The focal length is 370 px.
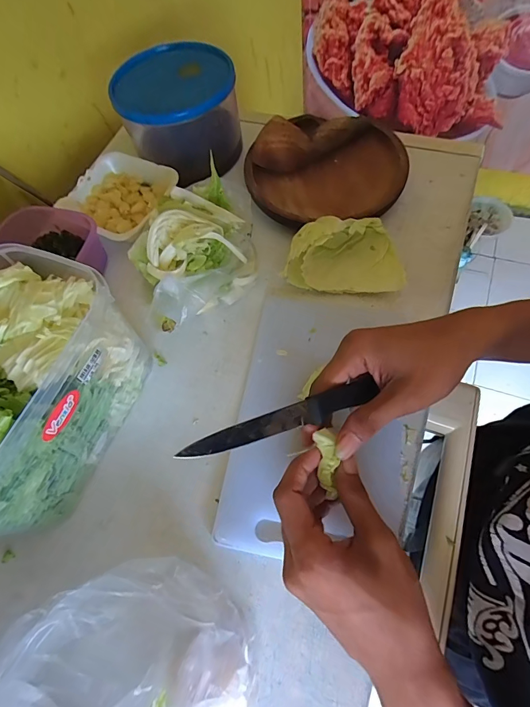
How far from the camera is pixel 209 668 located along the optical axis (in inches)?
9.02

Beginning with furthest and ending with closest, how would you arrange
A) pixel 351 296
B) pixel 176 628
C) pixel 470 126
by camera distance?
pixel 470 126 > pixel 351 296 > pixel 176 628

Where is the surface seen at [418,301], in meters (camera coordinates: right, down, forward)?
(0.161, -0.054, 0.386)

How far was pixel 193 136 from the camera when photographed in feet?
1.480

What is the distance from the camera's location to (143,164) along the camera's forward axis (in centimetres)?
47.6

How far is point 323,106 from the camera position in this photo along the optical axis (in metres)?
1.433

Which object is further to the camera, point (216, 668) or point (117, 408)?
point (117, 408)

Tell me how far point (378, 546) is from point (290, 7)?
1.462 meters

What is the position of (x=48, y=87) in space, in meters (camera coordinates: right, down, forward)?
(-0.298, -0.365, 0.508)

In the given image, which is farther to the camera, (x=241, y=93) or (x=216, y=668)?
(x=241, y=93)

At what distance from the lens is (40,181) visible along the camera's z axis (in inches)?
21.17

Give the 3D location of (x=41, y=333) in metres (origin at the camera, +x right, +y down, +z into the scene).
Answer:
(-0.162, -0.014, 0.268)

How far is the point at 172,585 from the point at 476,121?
1.658m

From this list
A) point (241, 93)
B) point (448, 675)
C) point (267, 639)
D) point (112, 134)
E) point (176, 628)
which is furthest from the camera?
point (241, 93)

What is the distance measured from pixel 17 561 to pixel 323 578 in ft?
0.900

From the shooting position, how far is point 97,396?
0.306 metres

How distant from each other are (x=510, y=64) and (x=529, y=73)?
0.222 feet

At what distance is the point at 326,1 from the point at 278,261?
121.0 centimetres

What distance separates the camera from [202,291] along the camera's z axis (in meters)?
0.367

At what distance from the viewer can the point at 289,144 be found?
0.431 meters

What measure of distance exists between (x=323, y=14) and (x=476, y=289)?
1.074m

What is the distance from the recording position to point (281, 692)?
0.873 ft

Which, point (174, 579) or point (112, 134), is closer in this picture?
point (174, 579)
